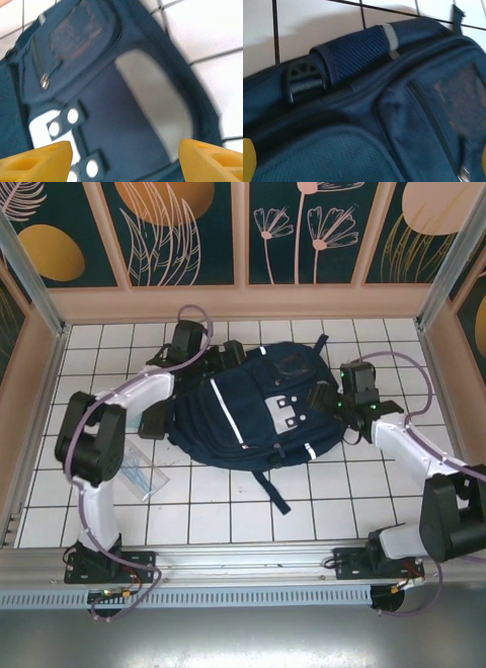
The lateral move that lines the hand up with the carry handle @ (354, 56) is 0.4in left.
The remaining forward travel before the fingers are even with the carry handle @ (354, 56) is 4.7in.
